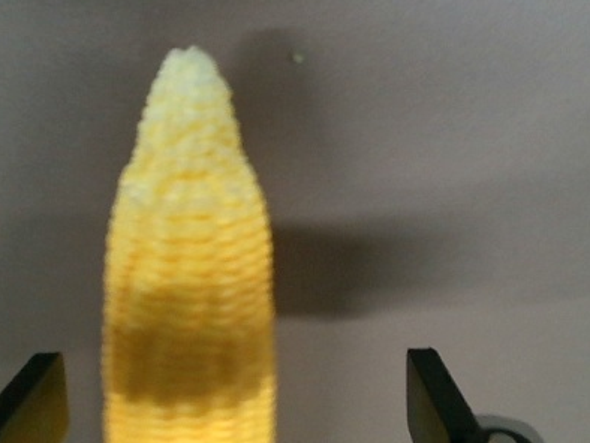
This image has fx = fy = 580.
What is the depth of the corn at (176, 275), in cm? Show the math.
True size ≈ 4.1 cm
Opposite edges: (105, 275), (270, 275)
Size in the image = 270 - 105 = 165 px
Distance = focal length · true size / size in the image = 580 · 4.1 / 165 = 14.4 cm
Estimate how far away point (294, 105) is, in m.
0.161
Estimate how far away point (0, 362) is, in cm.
19.5
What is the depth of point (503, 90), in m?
0.158
